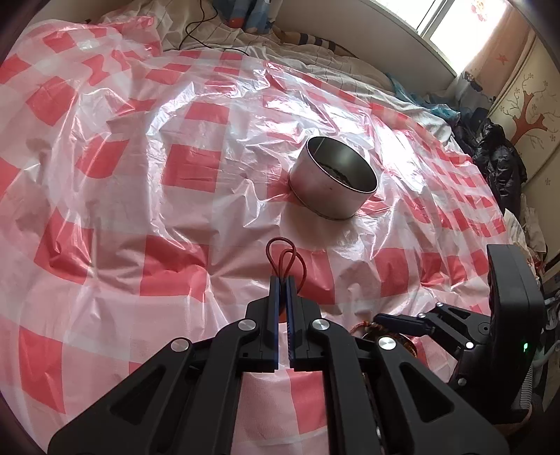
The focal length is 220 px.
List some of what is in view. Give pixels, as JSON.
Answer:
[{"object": "red cord pendant", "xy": [285, 257]}]

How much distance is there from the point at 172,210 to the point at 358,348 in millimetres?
174

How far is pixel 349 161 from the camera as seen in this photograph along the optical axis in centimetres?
27.2

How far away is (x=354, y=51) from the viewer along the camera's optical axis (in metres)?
0.758

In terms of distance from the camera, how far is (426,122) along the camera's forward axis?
0.669 m

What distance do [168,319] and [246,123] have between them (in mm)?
255

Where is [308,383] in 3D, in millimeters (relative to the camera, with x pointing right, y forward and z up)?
(22, 128, -114)

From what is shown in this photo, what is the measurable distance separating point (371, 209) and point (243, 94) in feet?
0.972

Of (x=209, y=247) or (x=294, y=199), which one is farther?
(x=294, y=199)

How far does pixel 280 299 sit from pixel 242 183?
0.139 m

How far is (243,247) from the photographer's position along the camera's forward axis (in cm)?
18.5

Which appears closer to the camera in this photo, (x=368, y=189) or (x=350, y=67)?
(x=368, y=189)

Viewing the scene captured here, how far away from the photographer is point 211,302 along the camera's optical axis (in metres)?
0.155

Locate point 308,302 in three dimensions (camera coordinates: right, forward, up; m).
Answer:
(0.014, 0.097, -0.035)

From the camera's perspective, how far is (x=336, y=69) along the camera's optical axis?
2.063 feet

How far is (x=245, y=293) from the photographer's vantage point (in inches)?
6.56

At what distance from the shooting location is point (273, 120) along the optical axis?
1.009 feet

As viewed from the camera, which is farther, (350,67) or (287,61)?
(350,67)
